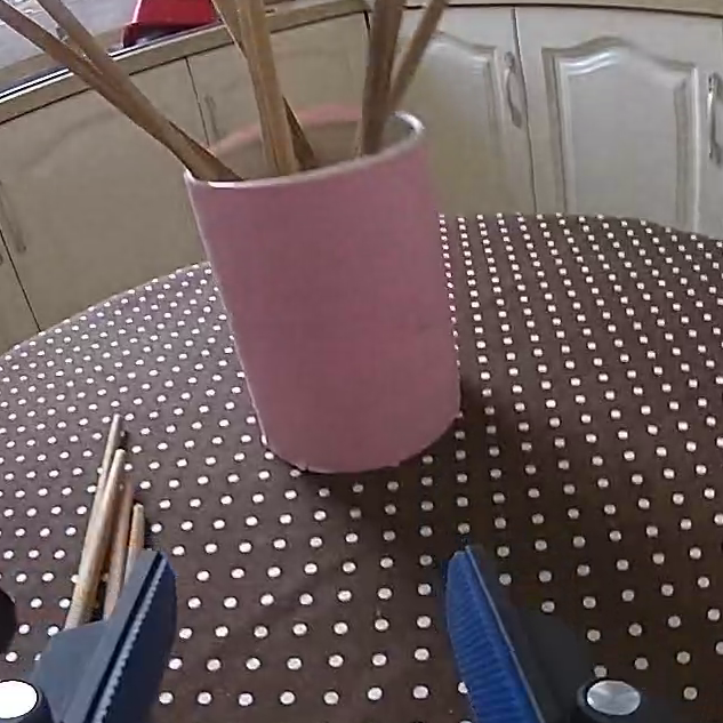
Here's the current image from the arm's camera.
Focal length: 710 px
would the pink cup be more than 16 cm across no
